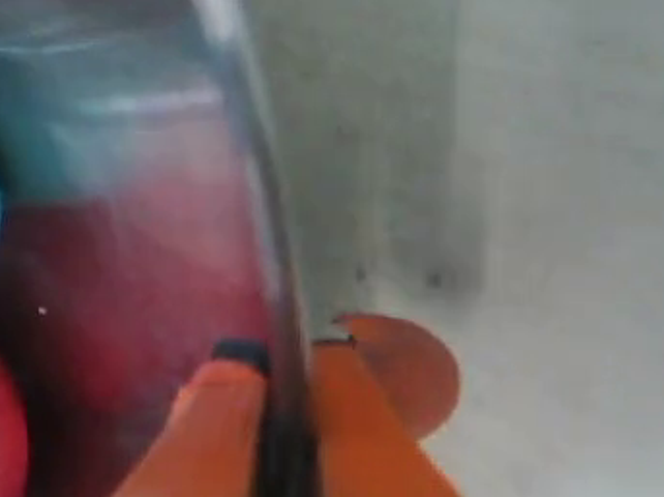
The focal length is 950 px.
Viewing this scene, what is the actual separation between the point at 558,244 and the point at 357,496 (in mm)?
69

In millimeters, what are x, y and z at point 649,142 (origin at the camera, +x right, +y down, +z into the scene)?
(42, -14, 129)

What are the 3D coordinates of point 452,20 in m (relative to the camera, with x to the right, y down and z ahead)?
(0.018, -0.034, 0.141)

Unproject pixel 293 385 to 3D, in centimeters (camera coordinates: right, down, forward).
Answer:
(-0.4, 1.5, 10.5)

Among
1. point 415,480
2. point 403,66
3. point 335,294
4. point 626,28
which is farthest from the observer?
point 335,294

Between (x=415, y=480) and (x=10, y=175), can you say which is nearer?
(x=415, y=480)

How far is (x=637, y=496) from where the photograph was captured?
0.477ft

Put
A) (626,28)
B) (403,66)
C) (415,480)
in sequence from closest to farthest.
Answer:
(415,480) < (626,28) < (403,66)

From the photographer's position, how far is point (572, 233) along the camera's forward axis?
14.0cm

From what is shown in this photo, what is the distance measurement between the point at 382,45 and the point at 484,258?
0.121 feet

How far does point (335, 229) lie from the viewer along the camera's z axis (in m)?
0.17

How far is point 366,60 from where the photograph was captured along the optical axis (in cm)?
15.2

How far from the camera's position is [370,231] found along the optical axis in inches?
6.39

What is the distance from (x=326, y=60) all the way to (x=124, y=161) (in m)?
0.04

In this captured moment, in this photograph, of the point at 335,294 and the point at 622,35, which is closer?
the point at 622,35

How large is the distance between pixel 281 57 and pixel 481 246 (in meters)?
0.05

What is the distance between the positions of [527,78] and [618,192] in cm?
2.0

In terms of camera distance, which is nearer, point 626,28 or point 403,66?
point 626,28

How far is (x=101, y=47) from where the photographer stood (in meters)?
0.13

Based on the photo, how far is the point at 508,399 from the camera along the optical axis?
6.09 inches

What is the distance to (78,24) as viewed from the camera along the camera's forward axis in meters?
0.13

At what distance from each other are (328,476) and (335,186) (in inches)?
3.25

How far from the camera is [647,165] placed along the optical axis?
130 mm
